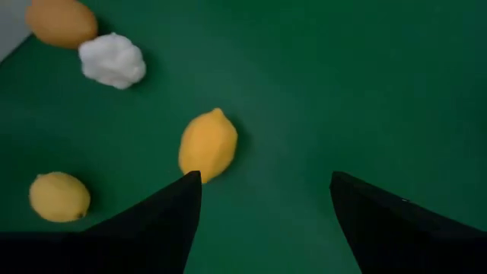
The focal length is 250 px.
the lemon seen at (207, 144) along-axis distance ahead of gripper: 99 mm
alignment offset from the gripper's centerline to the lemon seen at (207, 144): 43 mm to the left, then 24 mm down
